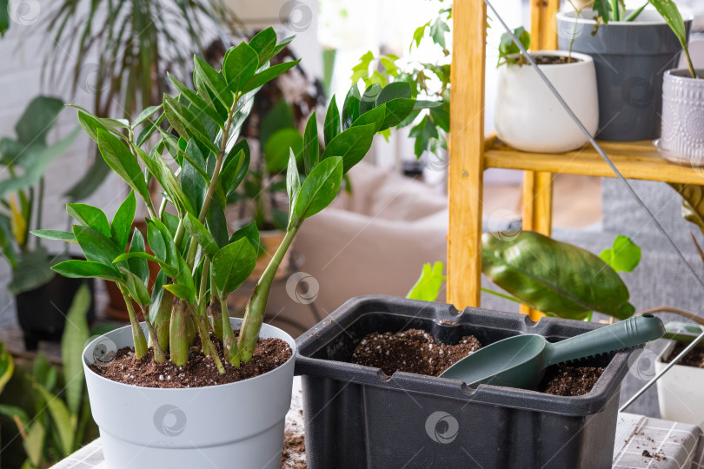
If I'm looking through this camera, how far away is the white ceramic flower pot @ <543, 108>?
58.9 inches.
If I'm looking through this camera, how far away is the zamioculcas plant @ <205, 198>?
46.3 inches.
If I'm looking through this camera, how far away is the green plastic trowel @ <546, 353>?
48.4 inches.
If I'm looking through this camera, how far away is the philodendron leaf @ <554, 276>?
62.3 inches.
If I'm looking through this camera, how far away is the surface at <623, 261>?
67.3 inches.
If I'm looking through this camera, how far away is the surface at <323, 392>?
48.8 inches.
